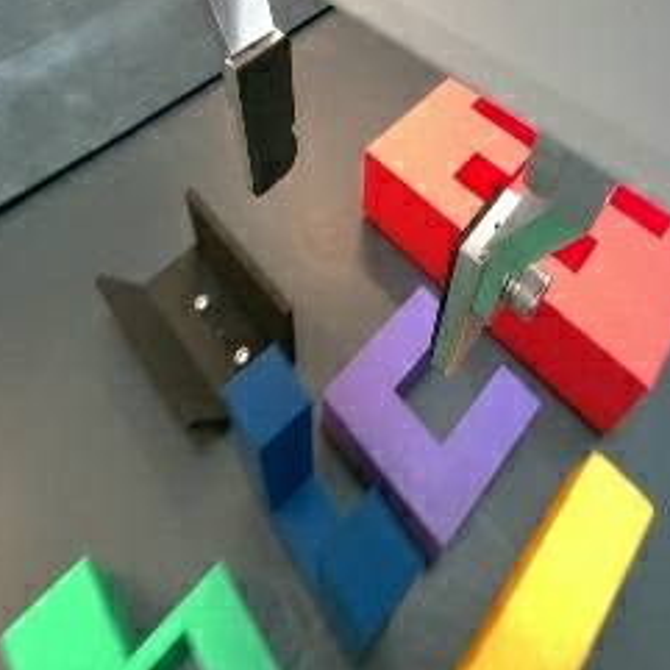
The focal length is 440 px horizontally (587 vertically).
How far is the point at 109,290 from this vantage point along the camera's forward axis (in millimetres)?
300

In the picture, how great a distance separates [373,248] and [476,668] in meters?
0.244

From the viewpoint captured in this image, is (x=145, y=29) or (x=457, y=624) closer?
(x=457, y=624)

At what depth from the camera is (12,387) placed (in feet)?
1.004

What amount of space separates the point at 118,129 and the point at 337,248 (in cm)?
24.2

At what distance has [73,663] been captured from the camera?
207mm

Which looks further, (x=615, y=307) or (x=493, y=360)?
(x=493, y=360)

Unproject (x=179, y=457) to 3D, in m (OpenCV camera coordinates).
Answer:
(-0.104, 0.061, 0.287)

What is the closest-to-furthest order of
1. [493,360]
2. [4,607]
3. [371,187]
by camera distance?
[4,607]
[493,360]
[371,187]

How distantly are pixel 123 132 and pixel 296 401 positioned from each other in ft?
1.141

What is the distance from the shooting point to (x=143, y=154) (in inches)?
16.51

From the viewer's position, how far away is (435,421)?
30.3cm

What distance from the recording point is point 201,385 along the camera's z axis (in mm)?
294

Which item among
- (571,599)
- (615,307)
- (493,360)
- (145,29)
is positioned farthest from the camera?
(145,29)

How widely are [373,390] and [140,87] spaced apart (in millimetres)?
343

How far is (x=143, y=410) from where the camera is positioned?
0.988 feet

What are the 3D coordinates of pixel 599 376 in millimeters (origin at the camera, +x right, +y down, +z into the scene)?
(169, 20, 278)

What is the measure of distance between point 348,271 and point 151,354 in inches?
6.35

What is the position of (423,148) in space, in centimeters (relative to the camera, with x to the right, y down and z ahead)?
(7.1, -11.2, 34.7)

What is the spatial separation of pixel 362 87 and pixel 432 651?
410 mm

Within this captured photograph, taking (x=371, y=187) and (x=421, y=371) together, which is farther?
(x=371, y=187)

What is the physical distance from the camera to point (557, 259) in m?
0.330

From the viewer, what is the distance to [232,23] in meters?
0.132
